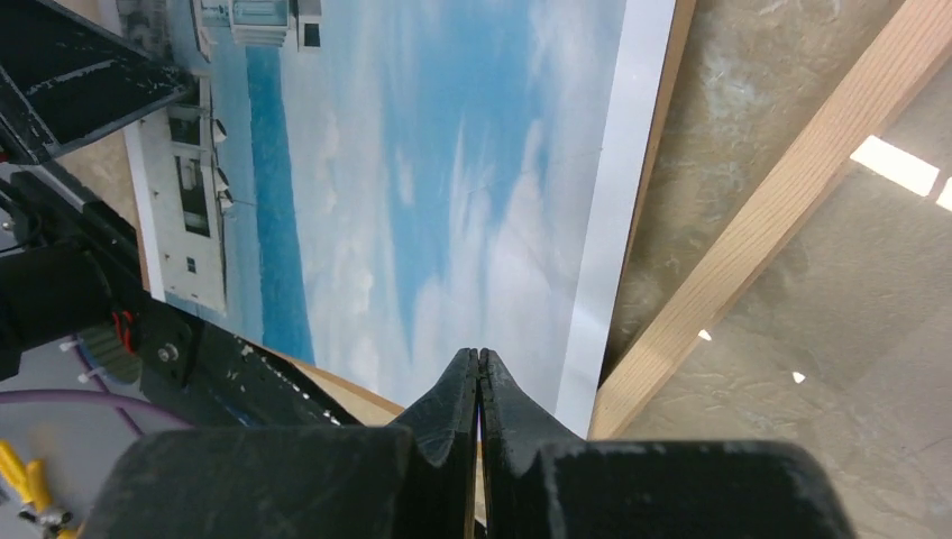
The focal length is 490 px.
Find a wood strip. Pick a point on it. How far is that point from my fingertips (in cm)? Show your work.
Where the fingertips would meet: at (478, 362), depth ~ 14.8 cm
Wood strip: at (907, 53), depth ~ 12.6 cm
Ahead = object depth - fingertip depth = 12.6 - 14.8 = -2.2 cm
Right of the fingertips ~ 11.3 cm
Down from the fingertips ~ -8.4 cm
Straight-line distance = sqrt(ahead**2 + right**2 + down**2) = sqrt((-2.2)**2 + 11.3**2 + (-8.4)**2) = 14.3 cm
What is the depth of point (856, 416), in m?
0.170
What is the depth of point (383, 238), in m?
0.232
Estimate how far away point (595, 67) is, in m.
0.169
